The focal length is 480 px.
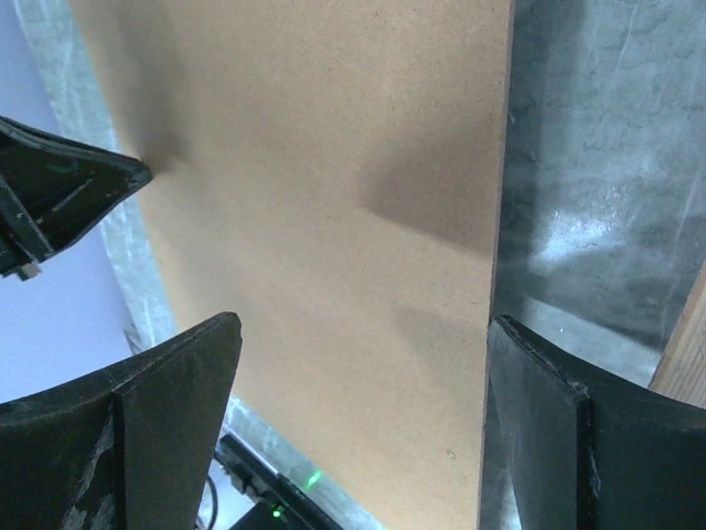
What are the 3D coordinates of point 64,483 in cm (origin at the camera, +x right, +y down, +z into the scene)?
(-4.0, 3.0, 6.9)

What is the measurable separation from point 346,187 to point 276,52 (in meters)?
0.058

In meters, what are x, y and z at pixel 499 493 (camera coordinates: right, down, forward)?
(0.066, 0.102, 0.211)

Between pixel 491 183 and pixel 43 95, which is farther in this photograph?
pixel 43 95

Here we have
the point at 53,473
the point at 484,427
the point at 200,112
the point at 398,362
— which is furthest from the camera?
the point at 200,112

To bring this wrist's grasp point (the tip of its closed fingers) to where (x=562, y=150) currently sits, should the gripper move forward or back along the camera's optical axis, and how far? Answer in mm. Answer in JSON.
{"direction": "back", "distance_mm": 22}

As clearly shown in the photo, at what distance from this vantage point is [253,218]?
24.9 cm

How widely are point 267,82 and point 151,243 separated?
23.5cm

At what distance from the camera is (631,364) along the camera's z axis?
0.140m

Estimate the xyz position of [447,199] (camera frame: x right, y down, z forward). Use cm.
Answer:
(3.0, -2.1, 15.2)

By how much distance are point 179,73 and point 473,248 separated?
0.178 metres

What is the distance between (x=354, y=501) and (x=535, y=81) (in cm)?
30.5

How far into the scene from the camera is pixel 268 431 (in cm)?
39.7

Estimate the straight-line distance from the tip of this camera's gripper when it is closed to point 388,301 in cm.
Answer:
5.0

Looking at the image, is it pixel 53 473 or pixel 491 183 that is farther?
pixel 491 183

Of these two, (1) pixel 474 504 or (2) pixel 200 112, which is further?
(2) pixel 200 112

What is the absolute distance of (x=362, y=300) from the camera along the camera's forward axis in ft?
0.698

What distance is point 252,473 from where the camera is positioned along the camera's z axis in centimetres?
44.3

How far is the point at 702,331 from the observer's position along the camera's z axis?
0.335 ft

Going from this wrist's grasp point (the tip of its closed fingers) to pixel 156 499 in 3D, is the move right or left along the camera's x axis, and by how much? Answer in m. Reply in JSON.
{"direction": "left", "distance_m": 0.041}

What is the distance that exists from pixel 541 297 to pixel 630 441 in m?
0.097

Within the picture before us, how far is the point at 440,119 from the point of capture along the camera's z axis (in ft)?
0.466

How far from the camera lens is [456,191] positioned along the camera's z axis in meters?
0.148

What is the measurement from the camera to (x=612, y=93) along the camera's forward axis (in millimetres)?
113

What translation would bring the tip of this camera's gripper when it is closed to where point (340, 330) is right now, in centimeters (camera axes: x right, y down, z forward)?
(-0.9, 1.4, 8.7)

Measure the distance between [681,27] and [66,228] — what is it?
0.302m

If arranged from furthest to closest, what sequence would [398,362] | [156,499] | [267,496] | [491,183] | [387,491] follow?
1. [267,496]
2. [387,491]
3. [398,362]
4. [491,183]
5. [156,499]
